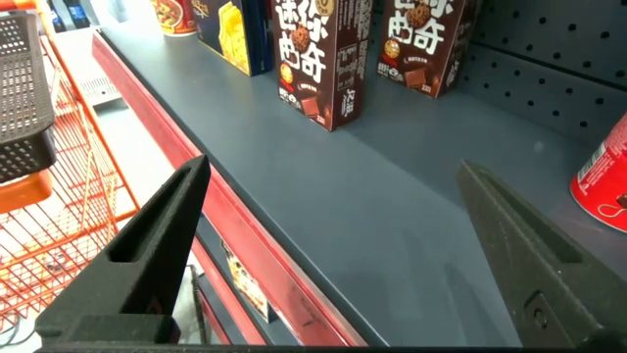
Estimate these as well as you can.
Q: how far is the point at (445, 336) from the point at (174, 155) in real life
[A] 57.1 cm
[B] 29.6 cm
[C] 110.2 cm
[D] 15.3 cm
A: [B] 29.6 cm
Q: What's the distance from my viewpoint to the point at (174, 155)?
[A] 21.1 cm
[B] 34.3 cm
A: [B] 34.3 cm
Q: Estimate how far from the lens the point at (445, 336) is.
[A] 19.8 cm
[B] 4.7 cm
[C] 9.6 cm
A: [A] 19.8 cm
